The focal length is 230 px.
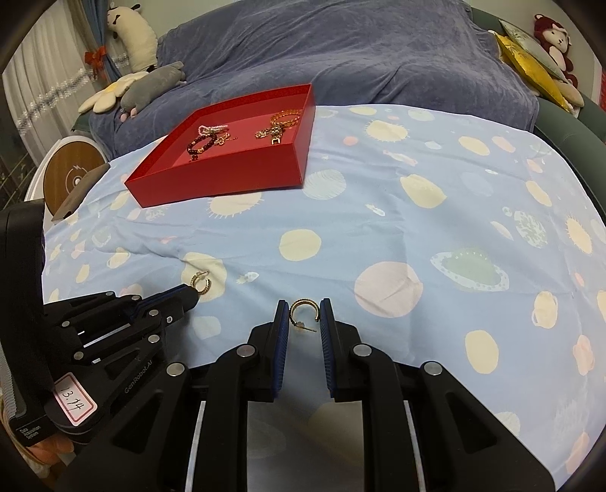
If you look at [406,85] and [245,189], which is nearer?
[245,189]

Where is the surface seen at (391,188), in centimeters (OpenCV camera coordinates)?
(8.7, -5.6, 21.3)

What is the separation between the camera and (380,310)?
0.479ft

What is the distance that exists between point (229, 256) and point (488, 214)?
252 mm

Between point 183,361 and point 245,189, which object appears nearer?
point 183,361

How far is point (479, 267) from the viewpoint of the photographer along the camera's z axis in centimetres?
14.9

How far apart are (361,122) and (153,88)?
124.5cm

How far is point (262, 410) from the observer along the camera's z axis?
0.117 m

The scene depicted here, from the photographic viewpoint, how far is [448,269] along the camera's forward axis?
0.155 m

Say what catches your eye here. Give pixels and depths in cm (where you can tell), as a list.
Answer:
- round wooden disc (70, 170)
- blue cloth (417, 235): 17.7 cm
- red box (227, 178): 23.0 cm

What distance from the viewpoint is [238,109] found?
1.245 feet

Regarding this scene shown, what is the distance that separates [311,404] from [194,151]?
386 mm

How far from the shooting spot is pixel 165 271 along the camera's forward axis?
196 mm

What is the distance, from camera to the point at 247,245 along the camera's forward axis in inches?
7.85

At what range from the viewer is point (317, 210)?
21.3cm

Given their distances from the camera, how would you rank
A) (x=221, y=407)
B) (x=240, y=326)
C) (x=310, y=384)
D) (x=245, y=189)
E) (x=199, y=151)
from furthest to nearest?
(x=199, y=151) > (x=245, y=189) > (x=240, y=326) > (x=310, y=384) > (x=221, y=407)

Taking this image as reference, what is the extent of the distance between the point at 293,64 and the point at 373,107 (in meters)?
0.595

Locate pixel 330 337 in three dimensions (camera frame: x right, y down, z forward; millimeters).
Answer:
(11, 38, 90)
